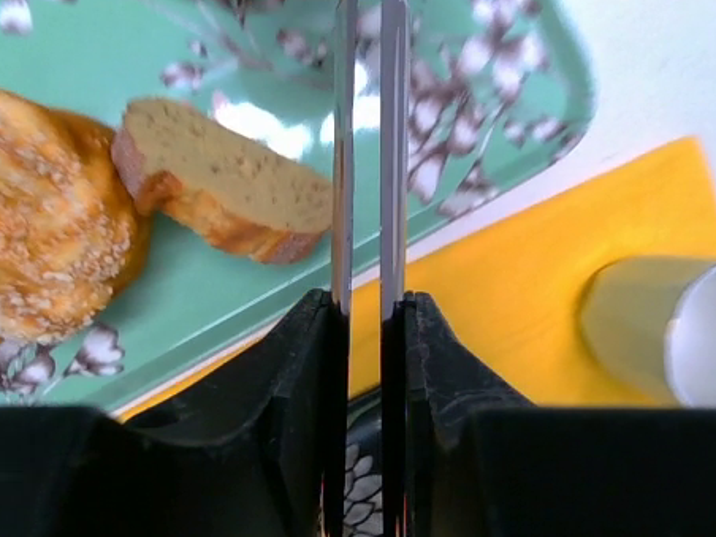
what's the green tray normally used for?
It's normally used for carrying or serving food and drinks.
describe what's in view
A two-fingered gripper is over a green floral tray holding a seeded bun and a slice of bread, with a yellow mat and a pale cup-like object on the right.
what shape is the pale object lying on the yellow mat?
It's roughly cylindrical with a round end.
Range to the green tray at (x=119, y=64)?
338 millimeters
